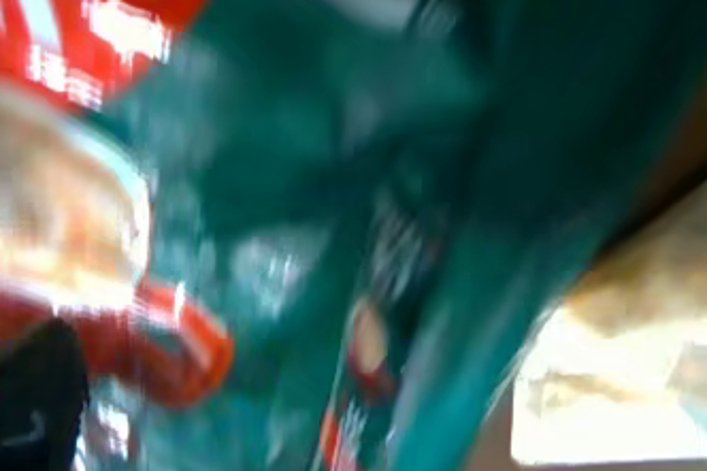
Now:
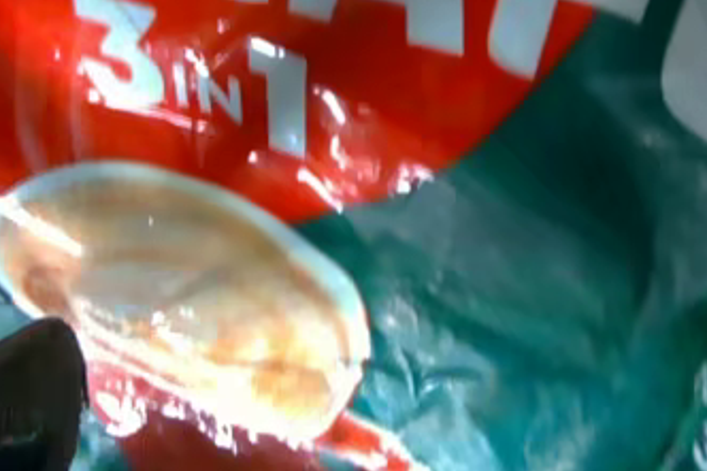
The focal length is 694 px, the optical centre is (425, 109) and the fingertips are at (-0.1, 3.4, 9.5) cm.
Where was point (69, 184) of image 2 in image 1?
out of view
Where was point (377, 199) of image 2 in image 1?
[125, 83]
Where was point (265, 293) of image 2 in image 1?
[52, 177]
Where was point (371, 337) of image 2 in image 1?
[150, 207]
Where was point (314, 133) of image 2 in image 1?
[62, 28]
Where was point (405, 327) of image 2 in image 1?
[172, 194]
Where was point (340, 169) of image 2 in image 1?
[90, 60]
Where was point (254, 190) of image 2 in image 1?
[23, 85]
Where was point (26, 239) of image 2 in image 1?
out of view
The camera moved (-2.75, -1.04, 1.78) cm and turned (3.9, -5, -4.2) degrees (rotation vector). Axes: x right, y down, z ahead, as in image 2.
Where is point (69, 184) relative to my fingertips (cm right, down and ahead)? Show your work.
Same point in image 1: out of view, so can't triangulate
Depth by eye ~ 9.1 cm
Right of the camera = (x - centre x) * depth / focal length = (69 - 425) * 9.1 / 694 = -4.7 cm
Down from the camera = (y - centre y) * depth / focal length = (184 - 109) * 9.1 / 694 = 1.0 cm
From the fingertips = (right, down, depth) - fingertips = (-4.7, 1.0, 9.1) - (-0.1, 3.4, 9.5) = (-4.6, -2.4, -0.4) cm
Between the fingers? no
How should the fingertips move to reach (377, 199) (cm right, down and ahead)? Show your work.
Same point in image 1: (125, 83)
Lens distortion: small
Without the rotation = (125, 83) rotated by (-3.9, 5, 4.2) degrees = (196, 111)
Disparity in x = 196 - 377 = -181 px
Pixels from centre = 196 - 425 = -229 px
Depth = (focal length * move right - pixels from centre * move ahead) / disparity = (694 * (-2.75) - (-229) * 1.78) / (-181) = (-1908.5 - (-407.62)) / (-181) = -1500.88 / (-181) = 8.3 cm
Right of the camera = (x - centre x) * depth / focal length = (377 - 425) * 8.3 / 694 = -0.6 cm
Down from the camera = (y - centre y) * depth / focal length = (199 - 109) * 8.3 / 694 = 1.1 cm
From the fingertips = (right, down, depth) - fingertips = (-0.6, 1.1, 8.3) - (-0.1, 3.4, 9.5) = (-0.5, -2.3, -1.2) cm
Between the fingers? no
